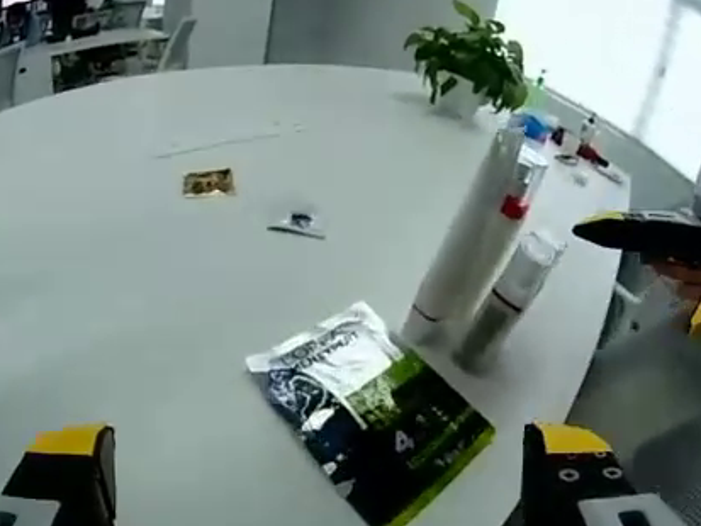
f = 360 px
In terms of distance to the camera, which is greater: the surface at column 294, row 457 or the surface at column 238, row 14?
Answer: I think the surface at column 238, row 14.
Where along the depth axis is the surface at column 272, row 438, counting from the camera? Roughly is fine.
Answer: Around 210 mm.
The surface at column 287, row 465 is how far from the camera? Roughly is fine.
Answer: Its depth is about 198 mm.
In this picture, how far from the camera is the surface at column 170, row 270? Roughly is fine.
Answer: The depth is 298 mm.
Please tell me the depth of the surface at column 207, row 348 as seen from the camera. Roughly is fine.
Answer: Depth: 249 mm.
How far away does the surface at column 95, row 335 sit from the point where this was shot? Roughly is fine.
Answer: 226 mm, roughly.
I'm wondering how far the surface at column 294, row 457 is from the surface at column 170, row 270. Roughly is fine.
Answer: Around 199 mm, point to point.
